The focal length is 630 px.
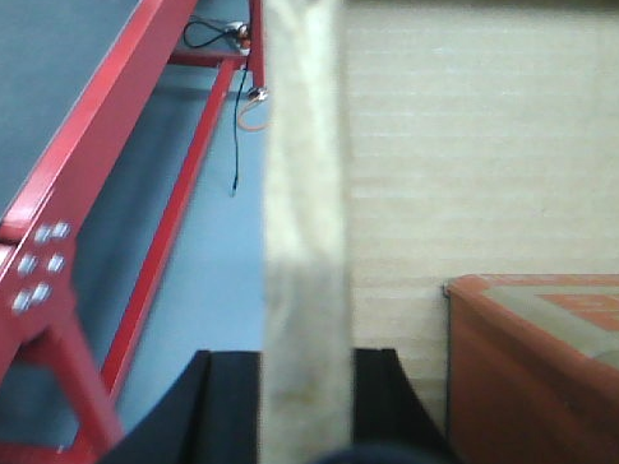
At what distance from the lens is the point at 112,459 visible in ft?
0.25

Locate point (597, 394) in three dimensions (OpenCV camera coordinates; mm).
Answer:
(82, 46, 186)

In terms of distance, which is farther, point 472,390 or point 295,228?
point 472,390

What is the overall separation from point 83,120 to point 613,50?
588 mm

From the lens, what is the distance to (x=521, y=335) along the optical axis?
0.22 metres

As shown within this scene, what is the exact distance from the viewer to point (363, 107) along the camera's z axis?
25.6cm

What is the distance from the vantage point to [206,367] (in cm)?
10.1

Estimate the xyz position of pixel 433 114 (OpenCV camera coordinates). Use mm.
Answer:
(50, -48, 257)

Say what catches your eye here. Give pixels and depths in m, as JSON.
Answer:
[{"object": "orange-printed carton", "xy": [580, 367], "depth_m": 0.195}]

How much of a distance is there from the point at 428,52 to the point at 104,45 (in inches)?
26.26

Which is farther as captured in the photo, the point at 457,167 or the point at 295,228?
the point at 457,167

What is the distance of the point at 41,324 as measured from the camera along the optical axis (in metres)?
0.69

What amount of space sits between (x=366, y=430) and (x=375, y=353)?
0.83 inches

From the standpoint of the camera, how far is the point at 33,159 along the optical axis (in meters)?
0.67

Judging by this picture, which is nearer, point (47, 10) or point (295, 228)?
point (295, 228)

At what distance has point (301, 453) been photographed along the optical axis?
0.253ft

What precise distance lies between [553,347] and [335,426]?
14.9 centimetres

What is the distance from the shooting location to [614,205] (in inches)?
10.39
